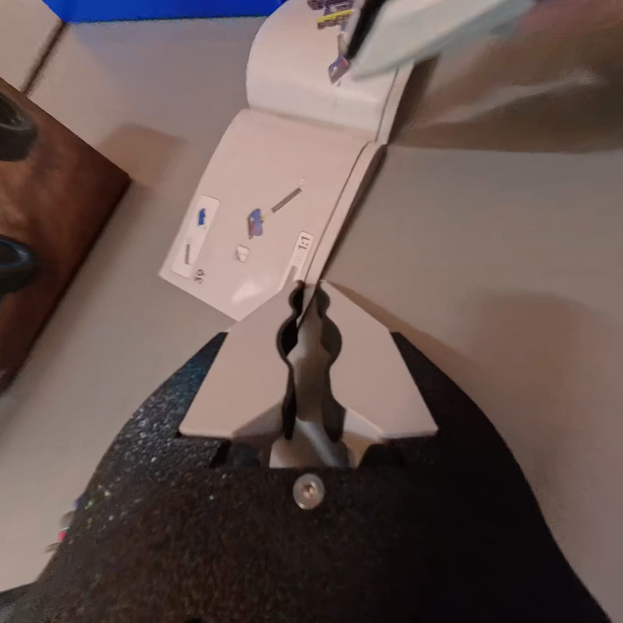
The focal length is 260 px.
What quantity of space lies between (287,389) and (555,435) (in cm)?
12.6

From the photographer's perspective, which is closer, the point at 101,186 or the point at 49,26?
the point at 101,186

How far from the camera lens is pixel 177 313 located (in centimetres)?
17.2

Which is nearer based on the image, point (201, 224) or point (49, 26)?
point (201, 224)

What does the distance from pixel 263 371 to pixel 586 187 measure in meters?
0.18

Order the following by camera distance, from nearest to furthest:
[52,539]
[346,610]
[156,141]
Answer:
[346,610], [52,539], [156,141]

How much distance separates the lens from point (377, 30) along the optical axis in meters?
0.10

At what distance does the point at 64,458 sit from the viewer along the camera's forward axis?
0.17 metres

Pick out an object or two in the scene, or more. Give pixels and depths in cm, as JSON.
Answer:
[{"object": "instruction booklet", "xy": [269, 209], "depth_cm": 16.6}]

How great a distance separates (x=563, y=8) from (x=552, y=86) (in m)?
0.09

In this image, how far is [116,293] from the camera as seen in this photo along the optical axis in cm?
18.8

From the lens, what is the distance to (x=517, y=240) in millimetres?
133

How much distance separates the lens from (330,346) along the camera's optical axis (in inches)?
4.26

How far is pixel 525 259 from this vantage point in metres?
0.13

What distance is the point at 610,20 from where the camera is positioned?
141mm

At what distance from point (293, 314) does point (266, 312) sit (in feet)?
0.04

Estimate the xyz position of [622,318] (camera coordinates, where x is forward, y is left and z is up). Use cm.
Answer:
(11.7, -13.9, -0.3)

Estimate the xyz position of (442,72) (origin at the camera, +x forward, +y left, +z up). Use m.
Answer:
(0.161, -0.081, 0.147)
